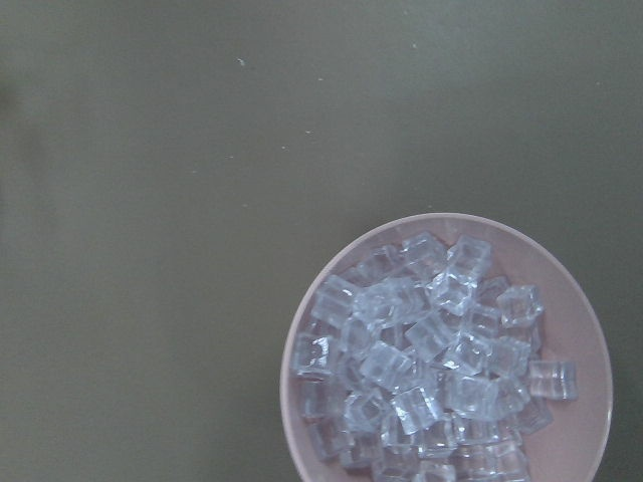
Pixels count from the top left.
Operator: Estimate the camera's range to the spot at pixel [567, 338]. Answer in m. No need to be exact. Just the number.
Robot: 0.32
Operator: which of the spot at pixel [62, 385] and the spot at pixel [203, 33] does the camera see from farther away
Robot: spot at pixel [203, 33]
Operator: Tell me the distance from the viewpoint to the spot at pixel [544, 288]. Answer in m. No need to be exact. Just the number.
Robot: 0.32
